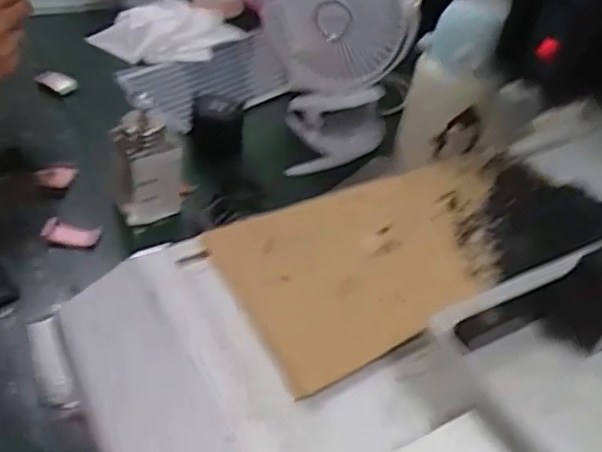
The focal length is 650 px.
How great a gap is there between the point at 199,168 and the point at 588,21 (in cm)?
38.4

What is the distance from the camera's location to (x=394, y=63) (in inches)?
26.33

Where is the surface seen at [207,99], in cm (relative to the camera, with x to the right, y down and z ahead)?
(-9.6, -13.0, 65.5)

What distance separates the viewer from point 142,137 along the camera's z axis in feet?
1.761

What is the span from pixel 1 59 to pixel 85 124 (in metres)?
0.152

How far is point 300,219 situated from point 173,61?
1.627 feet

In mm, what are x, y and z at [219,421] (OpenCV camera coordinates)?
(-37, 87, 290)

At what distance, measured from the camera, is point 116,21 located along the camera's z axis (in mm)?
856

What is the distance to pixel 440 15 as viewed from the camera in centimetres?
59.8

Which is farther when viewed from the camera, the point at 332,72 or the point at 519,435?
the point at 332,72

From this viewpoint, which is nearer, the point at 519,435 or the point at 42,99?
the point at 519,435

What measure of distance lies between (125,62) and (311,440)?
66.0 cm

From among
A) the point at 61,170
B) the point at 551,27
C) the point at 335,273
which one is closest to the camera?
the point at 335,273

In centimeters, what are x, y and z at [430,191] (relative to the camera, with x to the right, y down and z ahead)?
(8.3, -2.2, 42.1)

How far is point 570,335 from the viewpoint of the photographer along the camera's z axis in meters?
0.294

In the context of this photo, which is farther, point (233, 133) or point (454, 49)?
point (233, 133)

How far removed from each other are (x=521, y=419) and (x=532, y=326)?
0.150 ft

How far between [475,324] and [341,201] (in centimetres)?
14.3

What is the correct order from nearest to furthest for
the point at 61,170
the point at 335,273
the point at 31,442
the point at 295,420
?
the point at 295,420 < the point at 335,273 < the point at 31,442 < the point at 61,170

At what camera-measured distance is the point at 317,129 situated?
2.327 ft

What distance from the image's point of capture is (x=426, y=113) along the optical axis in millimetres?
644

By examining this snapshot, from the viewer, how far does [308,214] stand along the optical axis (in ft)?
1.288

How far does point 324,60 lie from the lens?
696 millimetres
